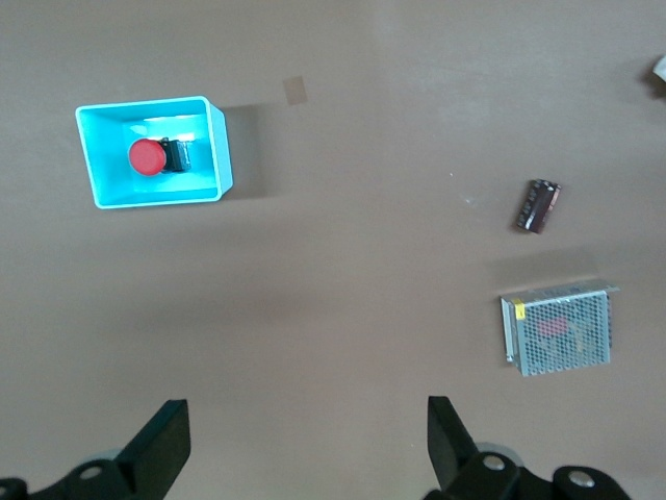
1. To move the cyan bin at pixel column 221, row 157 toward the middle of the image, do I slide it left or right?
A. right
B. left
A. right
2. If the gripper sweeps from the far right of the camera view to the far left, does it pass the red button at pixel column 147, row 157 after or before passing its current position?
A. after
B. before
A. after
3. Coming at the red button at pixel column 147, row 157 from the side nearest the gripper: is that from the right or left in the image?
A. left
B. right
B. right
